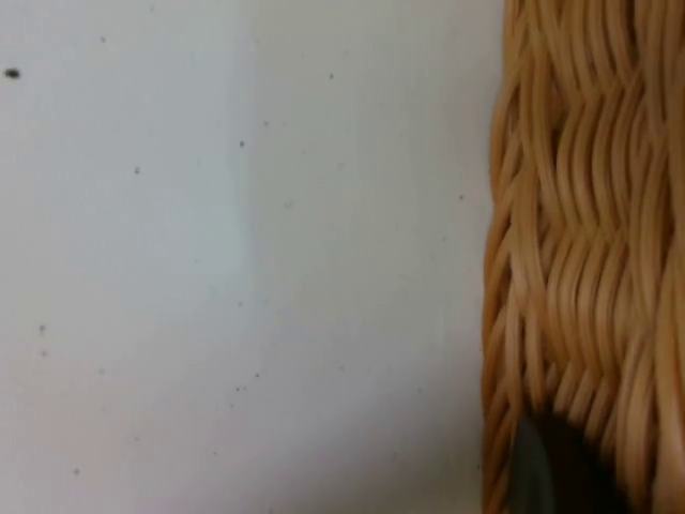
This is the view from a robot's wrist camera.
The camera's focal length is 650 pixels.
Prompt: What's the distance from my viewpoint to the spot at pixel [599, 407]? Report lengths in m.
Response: It's roughly 0.108 meters from the lens.

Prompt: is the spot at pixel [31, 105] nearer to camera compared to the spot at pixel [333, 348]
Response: Yep

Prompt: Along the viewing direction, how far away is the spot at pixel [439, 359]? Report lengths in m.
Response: It's roughly 0.135 meters from the lens.

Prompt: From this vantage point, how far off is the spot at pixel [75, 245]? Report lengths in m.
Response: About 0.096 meters.

